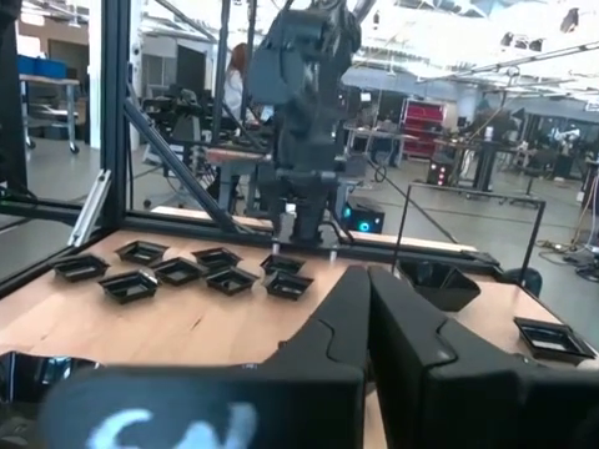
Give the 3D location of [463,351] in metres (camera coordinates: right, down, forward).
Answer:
(0.026, 0.020, 0.062)

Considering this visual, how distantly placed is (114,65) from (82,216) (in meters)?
0.25

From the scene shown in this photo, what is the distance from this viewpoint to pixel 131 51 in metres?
0.69

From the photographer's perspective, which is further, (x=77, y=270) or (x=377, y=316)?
(x=77, y=270)

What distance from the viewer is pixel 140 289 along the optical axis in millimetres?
507

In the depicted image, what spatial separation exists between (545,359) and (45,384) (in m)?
0.49

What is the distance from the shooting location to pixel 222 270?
580mm

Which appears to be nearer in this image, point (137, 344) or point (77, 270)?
point (137, 344)

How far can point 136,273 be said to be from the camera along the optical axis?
536mm

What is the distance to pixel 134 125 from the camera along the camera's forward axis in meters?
0.70

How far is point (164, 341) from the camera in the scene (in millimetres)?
414

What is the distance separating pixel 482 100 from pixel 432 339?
4791 mm

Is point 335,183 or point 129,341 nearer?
point 129,341

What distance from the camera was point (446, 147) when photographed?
4.22 meters

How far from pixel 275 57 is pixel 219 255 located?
0.31 meters

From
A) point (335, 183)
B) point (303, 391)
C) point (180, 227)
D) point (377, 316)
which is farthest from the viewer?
point (180, 227)

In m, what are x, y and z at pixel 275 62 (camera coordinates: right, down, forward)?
(-0.026, -0.177, 0.446)

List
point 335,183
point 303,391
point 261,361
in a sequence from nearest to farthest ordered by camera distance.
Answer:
point 303,391 → point 261,361 → point 335,183

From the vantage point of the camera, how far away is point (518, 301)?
0.59 metres

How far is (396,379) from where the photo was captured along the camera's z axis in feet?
0.25

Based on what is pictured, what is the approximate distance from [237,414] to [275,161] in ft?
1.66

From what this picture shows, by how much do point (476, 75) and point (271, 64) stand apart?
4455mm

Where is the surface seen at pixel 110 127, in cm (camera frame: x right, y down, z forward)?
(-31.3, -16.1, 69.2)
